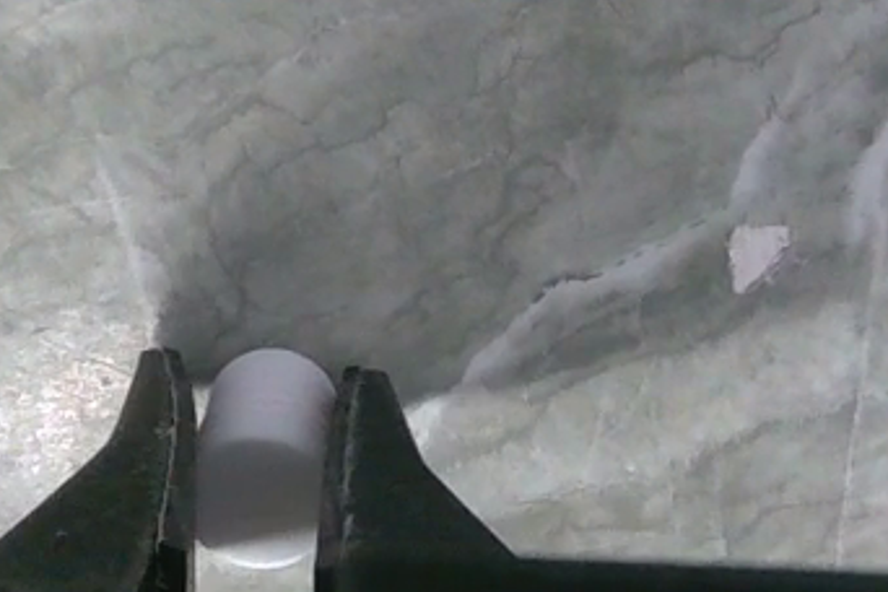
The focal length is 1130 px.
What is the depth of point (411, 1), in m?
0.134
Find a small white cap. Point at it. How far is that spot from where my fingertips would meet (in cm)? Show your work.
Where the fingertips would meet: pixel (290, 388), depth ~ 14.9 cm
Small white cap: pixel (263, 432), depth ~ 13.6 cm
Ahead = object depth - fingertip depth = 13.6 - 14.9 = -1.3 cm
Right of the fingertips ~ -0.3 cm
Down from the fingertips ~ 0.4 cm
Straight-line distance = sqrt(ahead**2 + right**2 + down**2) = sqrt((-1.3)**2 + (-0.3)**2 + 0.4**2) = 1.4 cm
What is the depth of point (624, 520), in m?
0.162
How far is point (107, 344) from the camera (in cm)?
15.3
